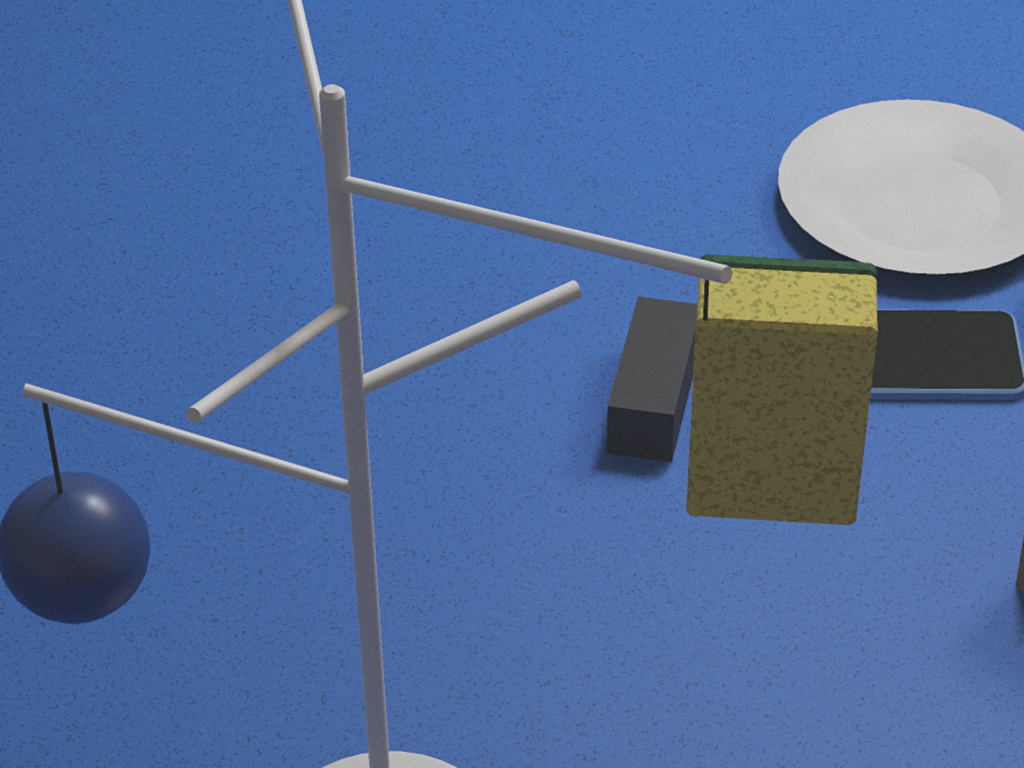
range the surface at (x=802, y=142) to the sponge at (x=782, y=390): 2.6 ft.
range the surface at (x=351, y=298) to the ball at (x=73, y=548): 0.6 ft.
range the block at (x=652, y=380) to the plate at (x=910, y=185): 0.9 ft.
